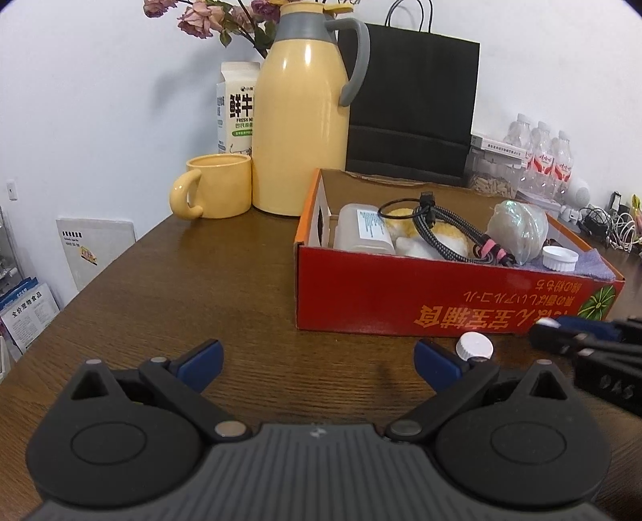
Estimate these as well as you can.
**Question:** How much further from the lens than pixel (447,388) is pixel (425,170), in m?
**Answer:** Close to 0.417 meters.

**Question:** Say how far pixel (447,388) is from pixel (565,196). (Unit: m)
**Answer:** I'd say 0.746 meters.

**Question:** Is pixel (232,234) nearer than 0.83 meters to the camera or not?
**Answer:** Yep.

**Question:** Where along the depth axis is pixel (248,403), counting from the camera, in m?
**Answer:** 0.162 meters.

